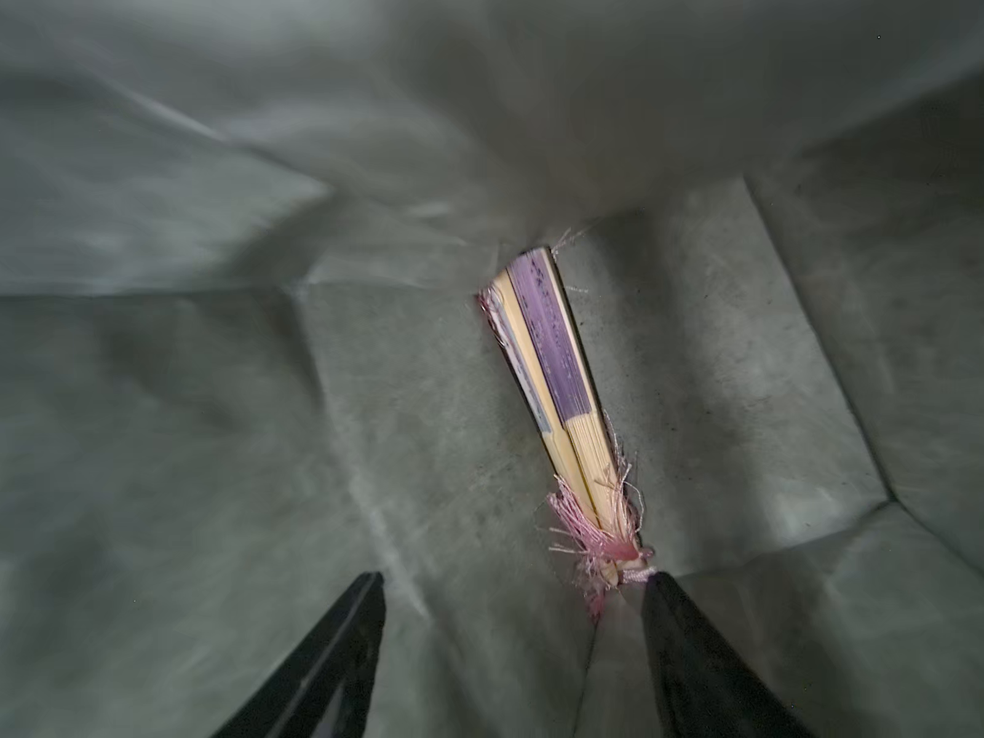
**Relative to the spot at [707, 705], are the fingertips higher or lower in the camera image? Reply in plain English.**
The fingertips are higher in the camera image.

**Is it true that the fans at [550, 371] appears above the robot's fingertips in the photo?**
Yes.

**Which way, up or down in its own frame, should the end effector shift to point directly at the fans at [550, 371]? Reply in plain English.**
Move down.

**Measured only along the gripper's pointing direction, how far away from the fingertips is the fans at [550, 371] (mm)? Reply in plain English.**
The fans at [550, 371]: 173 mm.

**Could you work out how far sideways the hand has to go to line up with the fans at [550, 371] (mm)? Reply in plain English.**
Should be 20 mm right.

